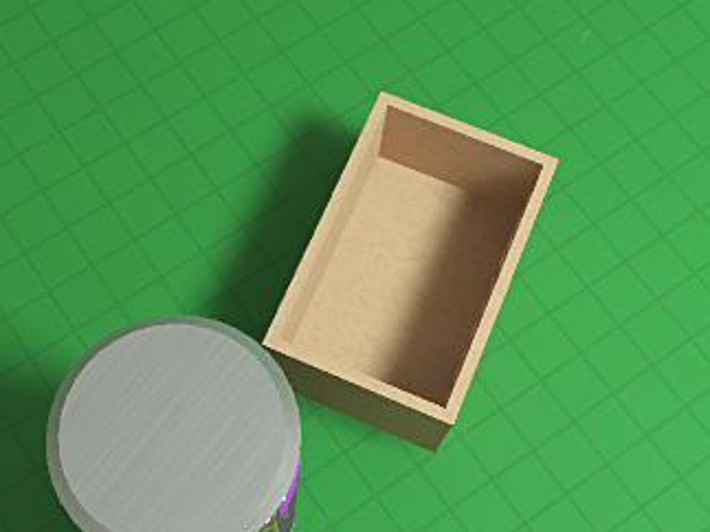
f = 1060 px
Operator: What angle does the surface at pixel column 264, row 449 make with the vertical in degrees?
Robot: 90
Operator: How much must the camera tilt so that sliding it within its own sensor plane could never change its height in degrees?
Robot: 22
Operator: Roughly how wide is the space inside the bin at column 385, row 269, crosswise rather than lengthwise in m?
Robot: 0.061
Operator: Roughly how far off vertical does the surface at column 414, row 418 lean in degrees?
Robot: 1
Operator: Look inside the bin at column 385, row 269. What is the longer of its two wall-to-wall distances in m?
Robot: 0.099
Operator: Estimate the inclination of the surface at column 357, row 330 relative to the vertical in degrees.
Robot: 90
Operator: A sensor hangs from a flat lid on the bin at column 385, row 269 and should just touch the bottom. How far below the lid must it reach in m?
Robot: 0.040
